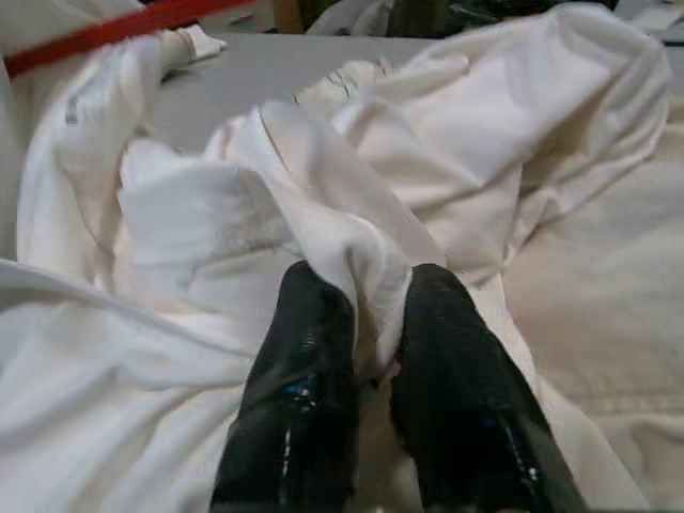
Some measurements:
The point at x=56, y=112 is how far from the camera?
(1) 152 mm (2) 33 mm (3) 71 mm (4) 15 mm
(1) 152 mm
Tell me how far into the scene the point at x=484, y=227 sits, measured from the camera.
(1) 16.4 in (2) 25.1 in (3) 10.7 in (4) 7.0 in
(4) 7.0 in
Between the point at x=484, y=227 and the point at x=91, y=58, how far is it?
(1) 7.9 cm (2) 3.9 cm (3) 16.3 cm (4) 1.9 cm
(3) 16.3 cm
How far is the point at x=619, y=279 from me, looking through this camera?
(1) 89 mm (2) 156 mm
(2) 156 mm
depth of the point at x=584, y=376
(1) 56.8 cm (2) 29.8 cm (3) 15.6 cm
(3) 15.6 cm
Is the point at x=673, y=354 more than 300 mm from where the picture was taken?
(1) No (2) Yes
(1) No
